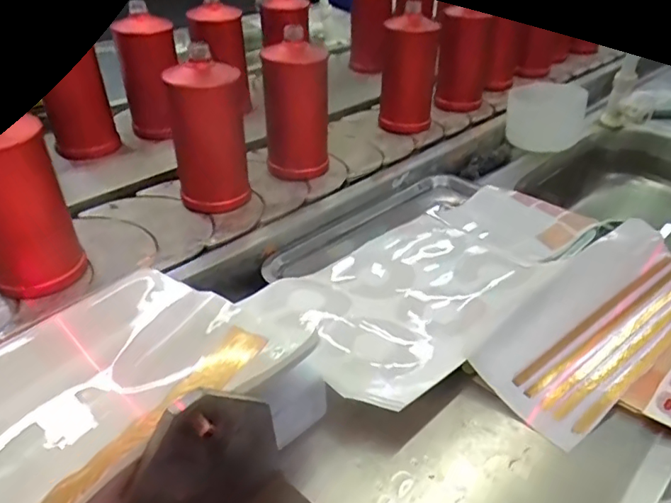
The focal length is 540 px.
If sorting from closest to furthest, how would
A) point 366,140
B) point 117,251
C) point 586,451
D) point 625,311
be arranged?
1. point 586,451
2. point 625,311
3. point 117,251
4. point 366,140

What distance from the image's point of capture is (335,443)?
0.441 m

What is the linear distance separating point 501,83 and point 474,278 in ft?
2.568

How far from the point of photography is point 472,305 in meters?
0.546

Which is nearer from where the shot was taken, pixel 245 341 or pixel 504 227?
pixel 245 341

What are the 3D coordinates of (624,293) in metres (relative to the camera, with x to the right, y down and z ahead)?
(0.318, 0.046, 0.575)

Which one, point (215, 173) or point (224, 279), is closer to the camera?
point (224, 279)

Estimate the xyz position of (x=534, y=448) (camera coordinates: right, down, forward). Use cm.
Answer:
(15.8, 15.6, 41.4)

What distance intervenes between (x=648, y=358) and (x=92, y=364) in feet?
1.621

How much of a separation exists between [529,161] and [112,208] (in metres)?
0.651

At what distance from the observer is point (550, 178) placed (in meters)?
0.934

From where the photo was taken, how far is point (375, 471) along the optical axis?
0.408 m

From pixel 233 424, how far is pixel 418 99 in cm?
69.2

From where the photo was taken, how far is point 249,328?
455 mm

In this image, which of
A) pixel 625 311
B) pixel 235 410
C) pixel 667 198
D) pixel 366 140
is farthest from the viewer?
pixel 667 198

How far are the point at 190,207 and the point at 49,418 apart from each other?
35.2cm

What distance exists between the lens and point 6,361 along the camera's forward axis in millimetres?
445

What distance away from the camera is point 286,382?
433 mm

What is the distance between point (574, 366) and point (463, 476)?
16.0cm

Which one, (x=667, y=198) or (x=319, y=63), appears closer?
(x=319, y=63)

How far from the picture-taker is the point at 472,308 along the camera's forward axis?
0.543 m

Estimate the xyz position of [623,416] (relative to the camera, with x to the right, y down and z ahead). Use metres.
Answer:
(0.241, 0.138, 0.434)

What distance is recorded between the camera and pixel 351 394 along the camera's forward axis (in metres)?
0.425
